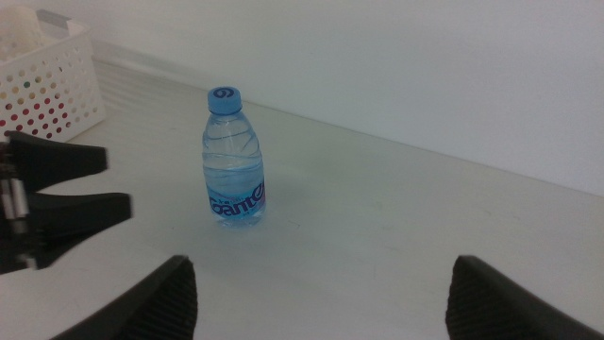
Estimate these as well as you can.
1. Hey, how wide's the bottle @ (233, 168)? Reply in plain English.
I'd estimate 6.0 centimeters.
2. How much distance separates the camera from the bottle @ (233, 168)? Reply in plain English.
44.1 centimeters.
